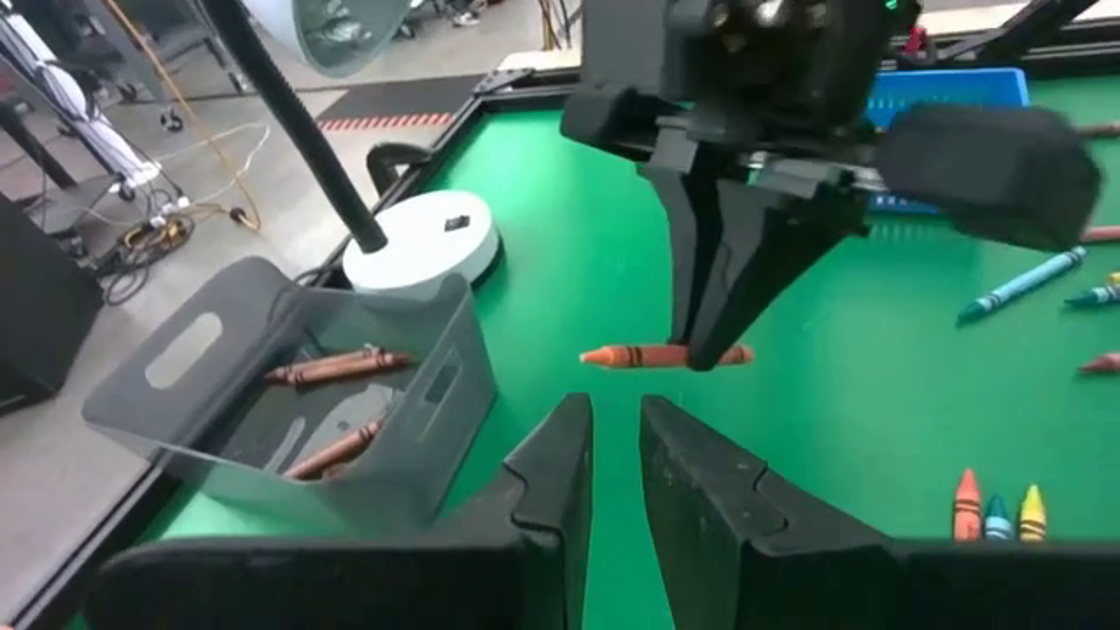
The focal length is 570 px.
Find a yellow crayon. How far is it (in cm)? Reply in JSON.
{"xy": [1033, 513], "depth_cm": 23.5}
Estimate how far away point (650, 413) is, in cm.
9.7
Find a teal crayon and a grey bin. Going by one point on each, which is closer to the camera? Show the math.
Teal crayon: at (1028, 280), depth ≈ 32.0 cm
Grey bin: at (188, 405), depth ≈ 35.6 cm
Compare the depths: 32.0 < 35.6
Closer to the camera: teal crayon
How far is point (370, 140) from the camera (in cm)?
279.1
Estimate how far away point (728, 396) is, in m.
0.318
